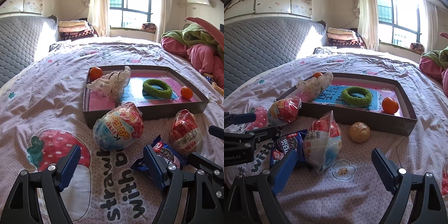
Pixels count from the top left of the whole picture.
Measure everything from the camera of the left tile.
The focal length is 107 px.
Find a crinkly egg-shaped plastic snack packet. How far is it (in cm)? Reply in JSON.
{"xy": [118, 127], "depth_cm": 12.5}
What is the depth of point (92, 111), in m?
0.16
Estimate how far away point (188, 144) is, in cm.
11.7
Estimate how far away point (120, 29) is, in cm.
203.2
